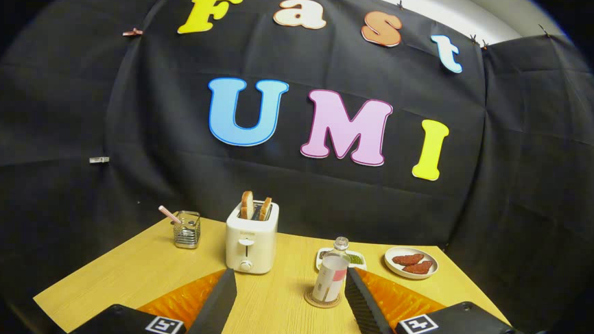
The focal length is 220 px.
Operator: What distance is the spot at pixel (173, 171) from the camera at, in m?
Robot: The range from the camera to the spot at pixel (173, 171) is 0.834m.
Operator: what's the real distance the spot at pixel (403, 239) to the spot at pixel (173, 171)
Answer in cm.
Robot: A string stretched from the spot at pixel (403, 239) to the spot at pixel (173, 171) would measure 111.0cm.
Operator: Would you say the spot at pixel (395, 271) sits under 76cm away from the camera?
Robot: yes
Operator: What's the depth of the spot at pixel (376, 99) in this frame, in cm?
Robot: The spot at pixel (376, 99) lies at roughly 87.7cm from the camera.
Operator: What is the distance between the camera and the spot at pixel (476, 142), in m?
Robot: The estimated depth of the spot at pixel (476, 142) from the camera is 0.938m.
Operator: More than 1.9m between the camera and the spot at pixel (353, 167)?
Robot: no
